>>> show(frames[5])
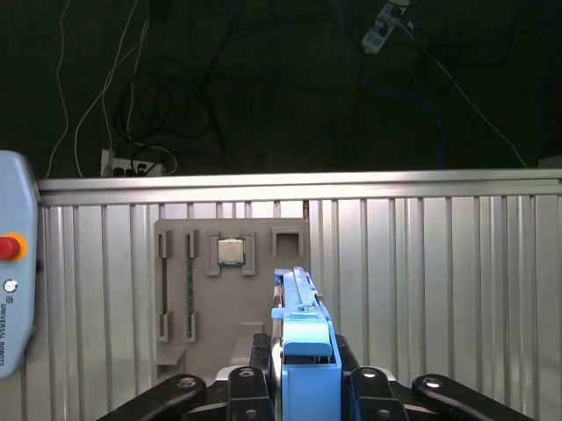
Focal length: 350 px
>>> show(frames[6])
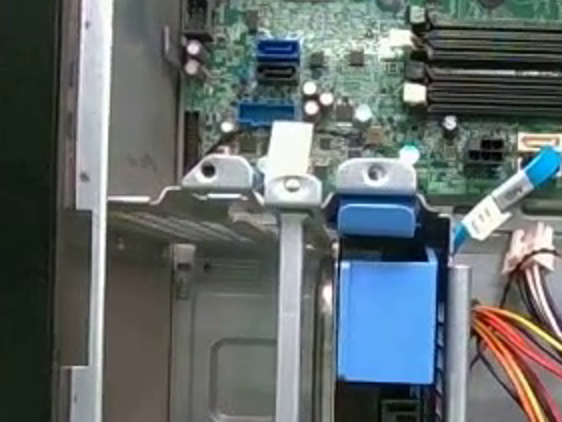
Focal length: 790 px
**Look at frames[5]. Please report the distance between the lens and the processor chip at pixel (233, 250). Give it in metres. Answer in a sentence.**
That's 0.46 m.

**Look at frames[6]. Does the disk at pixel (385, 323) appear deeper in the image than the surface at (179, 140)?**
No.

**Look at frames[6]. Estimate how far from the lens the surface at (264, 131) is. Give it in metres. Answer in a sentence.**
It's 0.32 m away.

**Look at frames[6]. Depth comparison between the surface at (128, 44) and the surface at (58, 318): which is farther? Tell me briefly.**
The surface at (128, 44), by depth.

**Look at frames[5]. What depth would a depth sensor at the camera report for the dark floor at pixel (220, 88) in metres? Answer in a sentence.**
The camera is 1.31 m from the dark floor at pixel (220, 88).

